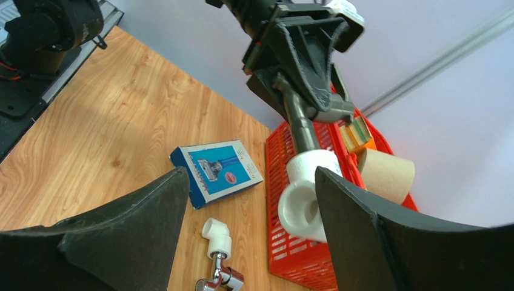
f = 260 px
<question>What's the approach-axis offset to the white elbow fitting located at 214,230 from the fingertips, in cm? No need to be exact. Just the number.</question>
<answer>8</answer>
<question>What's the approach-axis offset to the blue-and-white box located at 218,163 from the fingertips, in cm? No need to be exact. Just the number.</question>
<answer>22</answer>
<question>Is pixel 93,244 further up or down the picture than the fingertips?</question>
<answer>down</answer>
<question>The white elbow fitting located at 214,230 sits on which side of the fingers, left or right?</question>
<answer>left</answer>
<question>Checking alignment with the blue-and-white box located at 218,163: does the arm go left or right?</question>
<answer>left</answer>
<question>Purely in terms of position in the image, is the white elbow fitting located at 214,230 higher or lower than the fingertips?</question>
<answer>lower</answer>
